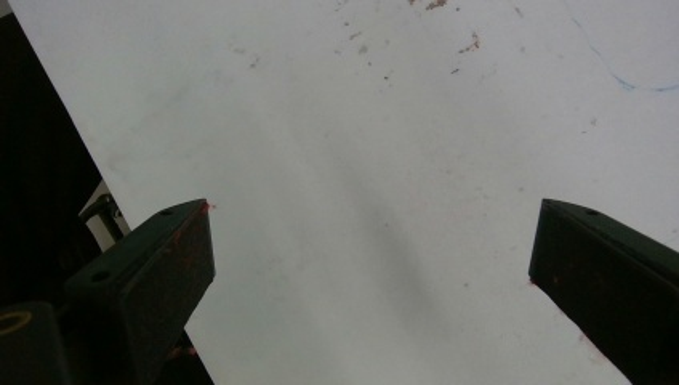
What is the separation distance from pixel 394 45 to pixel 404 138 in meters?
0.057

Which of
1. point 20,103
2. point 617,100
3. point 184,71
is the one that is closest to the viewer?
point 617,100

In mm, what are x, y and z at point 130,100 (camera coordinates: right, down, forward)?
(-140, -62, 232)

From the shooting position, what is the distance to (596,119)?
7.76 inches

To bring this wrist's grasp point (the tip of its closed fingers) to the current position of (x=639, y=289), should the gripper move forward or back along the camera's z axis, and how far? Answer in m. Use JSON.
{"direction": "back", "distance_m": 0.050}

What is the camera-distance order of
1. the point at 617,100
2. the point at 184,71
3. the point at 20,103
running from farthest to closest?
the point at 20,103, the point at 184,71, the point at 617,100

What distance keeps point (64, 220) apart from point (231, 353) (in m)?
0.298

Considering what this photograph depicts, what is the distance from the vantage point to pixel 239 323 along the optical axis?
0.223 metres

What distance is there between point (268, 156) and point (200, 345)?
0.131 metres

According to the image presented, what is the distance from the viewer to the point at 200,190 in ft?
0.738

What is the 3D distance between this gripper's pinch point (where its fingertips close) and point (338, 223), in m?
0.103

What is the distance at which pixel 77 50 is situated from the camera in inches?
9.29

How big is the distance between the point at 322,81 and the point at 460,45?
0.277ft

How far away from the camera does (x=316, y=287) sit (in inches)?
8.53

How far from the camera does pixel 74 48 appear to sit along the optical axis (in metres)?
0.236

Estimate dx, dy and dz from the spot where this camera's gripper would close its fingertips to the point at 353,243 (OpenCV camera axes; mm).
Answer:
(0, 25, 101)

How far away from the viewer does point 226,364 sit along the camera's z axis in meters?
0.225

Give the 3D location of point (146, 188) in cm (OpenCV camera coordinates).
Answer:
(-12.7, -0.2, 22.9)

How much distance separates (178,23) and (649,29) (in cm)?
28.1

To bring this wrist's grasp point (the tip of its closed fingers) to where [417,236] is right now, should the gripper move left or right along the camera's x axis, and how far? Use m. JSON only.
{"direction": "right", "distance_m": 0.038}

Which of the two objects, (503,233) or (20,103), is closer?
(503,233)

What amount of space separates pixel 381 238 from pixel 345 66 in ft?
0.351

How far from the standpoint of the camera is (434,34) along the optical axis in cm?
20.7

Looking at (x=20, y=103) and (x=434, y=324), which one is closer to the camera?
(x=434, y=324)

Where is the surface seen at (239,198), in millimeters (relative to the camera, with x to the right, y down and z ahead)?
(-63, 4, 222)

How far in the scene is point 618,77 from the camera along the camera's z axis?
19.6 centimetres

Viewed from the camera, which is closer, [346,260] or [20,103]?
[346,260]
